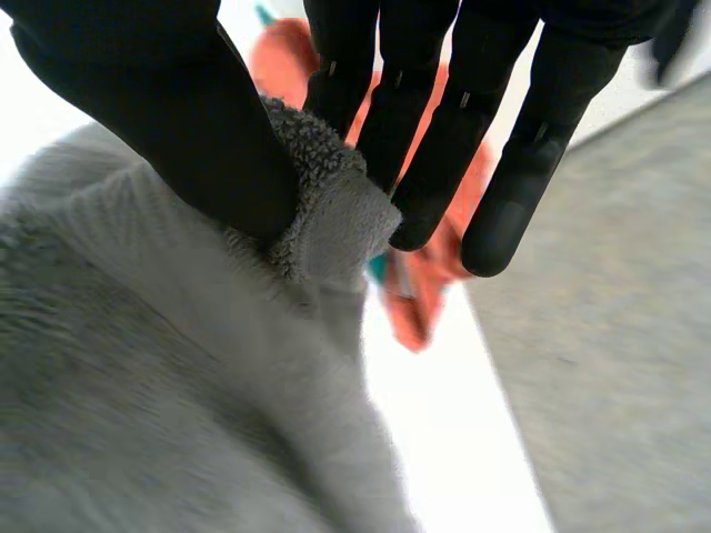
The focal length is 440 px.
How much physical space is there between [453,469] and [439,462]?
1.03 inches

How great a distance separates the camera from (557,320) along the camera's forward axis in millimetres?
661

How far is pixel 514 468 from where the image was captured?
0.510m

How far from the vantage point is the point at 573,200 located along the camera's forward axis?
74.7cm

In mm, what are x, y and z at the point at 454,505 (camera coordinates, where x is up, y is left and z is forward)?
(-176, -75, 314)

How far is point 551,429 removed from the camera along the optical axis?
23.24 inches

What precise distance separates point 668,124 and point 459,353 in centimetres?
54.8

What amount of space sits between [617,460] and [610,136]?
540 mm

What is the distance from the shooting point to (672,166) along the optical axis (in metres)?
0.675

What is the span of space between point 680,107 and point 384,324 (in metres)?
0.698

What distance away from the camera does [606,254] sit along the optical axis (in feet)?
2.190

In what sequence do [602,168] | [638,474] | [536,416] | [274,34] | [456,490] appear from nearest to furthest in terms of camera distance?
[456,490] → [274,34] → [638,474] → [536,416] → [602,168]

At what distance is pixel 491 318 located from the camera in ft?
2.384

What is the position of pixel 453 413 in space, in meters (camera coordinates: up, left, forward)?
(-0.141, -0.096, 0.409)

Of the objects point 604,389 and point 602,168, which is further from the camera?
point 602,168

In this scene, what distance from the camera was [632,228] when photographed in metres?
0.664

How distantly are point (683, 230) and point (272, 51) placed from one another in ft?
1.987

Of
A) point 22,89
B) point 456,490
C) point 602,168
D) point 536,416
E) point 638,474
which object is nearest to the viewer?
point 22,89

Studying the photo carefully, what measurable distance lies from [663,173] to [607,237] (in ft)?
0.435

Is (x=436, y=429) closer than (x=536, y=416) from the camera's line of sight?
Yes

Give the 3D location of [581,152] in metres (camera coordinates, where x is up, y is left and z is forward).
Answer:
(0.200, -0.416, 0.787)

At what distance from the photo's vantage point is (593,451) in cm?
55.0

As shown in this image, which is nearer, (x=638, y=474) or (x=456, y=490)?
(x=456, y=490)
